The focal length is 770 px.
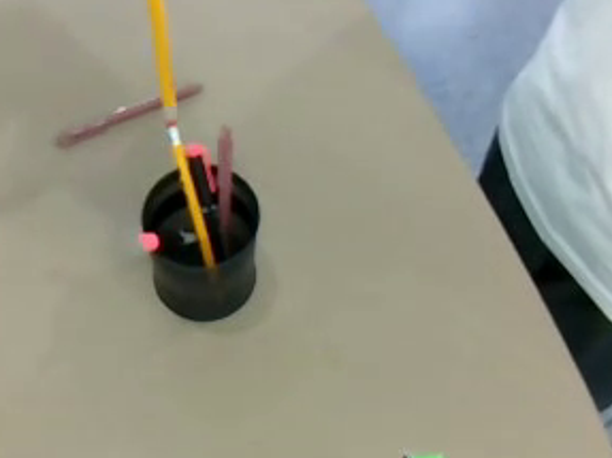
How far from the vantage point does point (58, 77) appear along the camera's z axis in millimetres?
699

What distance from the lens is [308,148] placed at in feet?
2.234

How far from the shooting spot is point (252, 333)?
1.956ft

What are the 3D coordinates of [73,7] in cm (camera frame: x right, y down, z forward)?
(-23.0, -22.8, 74.2)

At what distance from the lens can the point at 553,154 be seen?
729 mm

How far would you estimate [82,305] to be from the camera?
594 mm

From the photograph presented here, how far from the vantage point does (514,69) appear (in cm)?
199.3

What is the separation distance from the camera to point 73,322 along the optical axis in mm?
587

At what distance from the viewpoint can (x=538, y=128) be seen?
744mm

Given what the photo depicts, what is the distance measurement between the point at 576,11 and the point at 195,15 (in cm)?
36.7

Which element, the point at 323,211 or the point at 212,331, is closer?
the point at 212,331

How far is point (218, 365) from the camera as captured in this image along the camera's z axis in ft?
1.907

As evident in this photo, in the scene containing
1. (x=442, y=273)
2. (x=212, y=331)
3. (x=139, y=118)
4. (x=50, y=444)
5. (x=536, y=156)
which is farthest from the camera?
(x=536, y=156)

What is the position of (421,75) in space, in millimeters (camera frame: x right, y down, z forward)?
(301, -391, 1957)

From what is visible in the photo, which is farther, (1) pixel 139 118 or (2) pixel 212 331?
(1) pixel 139 118

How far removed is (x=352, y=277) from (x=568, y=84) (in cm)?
27.8

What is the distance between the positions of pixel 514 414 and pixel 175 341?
0.271m

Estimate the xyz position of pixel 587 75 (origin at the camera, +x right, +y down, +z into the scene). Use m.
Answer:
(0.254, -0.136, 0.657)

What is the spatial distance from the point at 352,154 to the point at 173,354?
23.7 centimetres

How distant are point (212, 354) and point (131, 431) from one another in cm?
8.5

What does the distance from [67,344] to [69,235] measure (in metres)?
0.097

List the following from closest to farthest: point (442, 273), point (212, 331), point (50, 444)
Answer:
point (50, 444), point (212, 331), point (442, 273)
